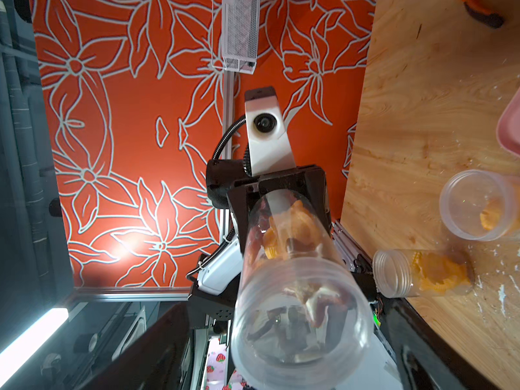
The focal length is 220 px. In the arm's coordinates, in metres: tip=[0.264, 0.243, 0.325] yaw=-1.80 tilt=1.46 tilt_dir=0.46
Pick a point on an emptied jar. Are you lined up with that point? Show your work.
Emptied jar: at (411, 272)
Going straight down, the gripper lands at: (290, 314)
Error right in the picture: about -0.183 m (as if seen from straight overhead; perspective puts the point's pixel right of the landing spot)
Error up in the picture: about 0.032 m
Picture right, in the arm's axes = (cos(yaw), sin(yaw)) = (cos(-1.80), sin(-1.80)) = (-0.227, -0.974)
Picture up, in the arm's axes = (-sin(yaw), cos(yaw)) = (0.974, -0.227)
Move = error right * picture right + error up * picture up = -0.183 * (-0.227, -0.974) + 0.032 * (0.974, -0.227) = (0.073, 0.171) m
Goal = tip + move = (0.264, 0.243) + (0.073, 0.171) = (0.337, 0.414) m
Distance to move = sqrt(0.073^2 + 0.171^2) = 0.186 m
Lined up (within 0.02 m)? 0.186 >= 0.02, so no
